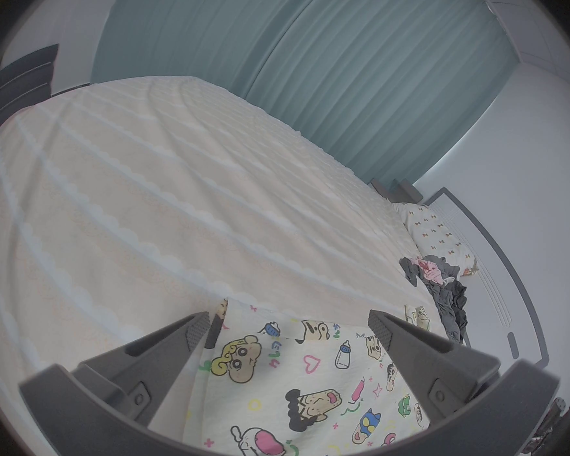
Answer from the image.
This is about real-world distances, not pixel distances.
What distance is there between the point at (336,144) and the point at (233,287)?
137.7 cm

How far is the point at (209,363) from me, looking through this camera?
11.2 cm

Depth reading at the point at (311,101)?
103.0 cm

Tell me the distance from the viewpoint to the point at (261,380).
12.2 cm

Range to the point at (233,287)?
17.2 cm

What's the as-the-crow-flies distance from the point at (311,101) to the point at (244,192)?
115.6 cm

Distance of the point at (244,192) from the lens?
28.6 cm

